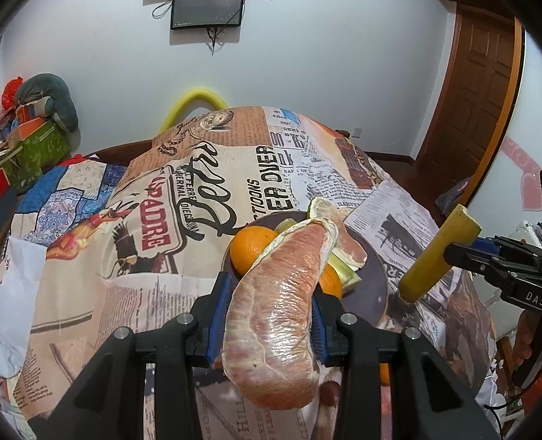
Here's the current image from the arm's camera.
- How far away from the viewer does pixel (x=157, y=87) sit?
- Around 102.7 centimetres
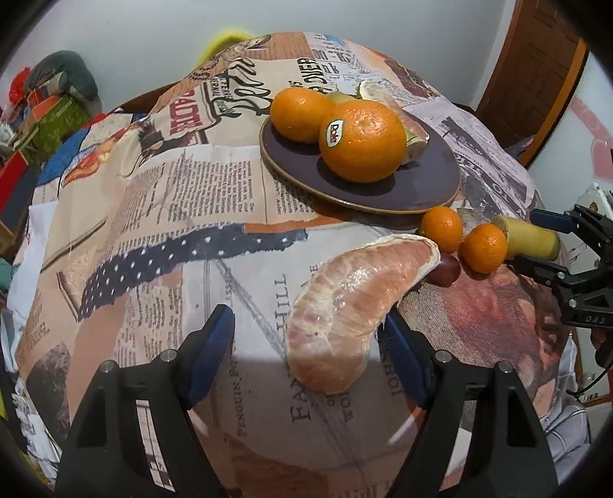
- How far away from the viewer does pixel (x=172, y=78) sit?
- Around 94.4 centimetres
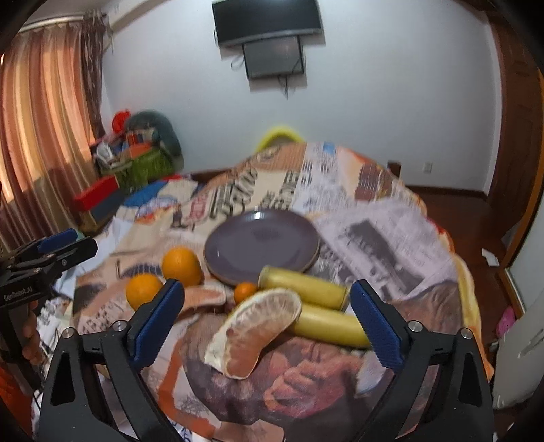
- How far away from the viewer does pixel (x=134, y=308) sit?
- Around 23.8 centimetres
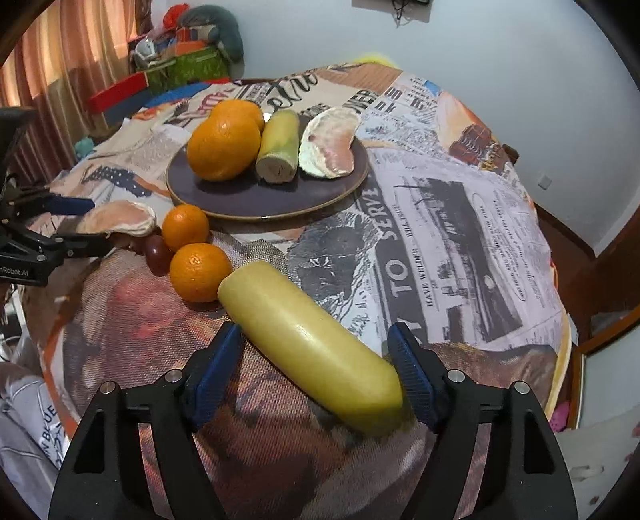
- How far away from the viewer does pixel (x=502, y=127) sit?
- Around 93.4 centimetres
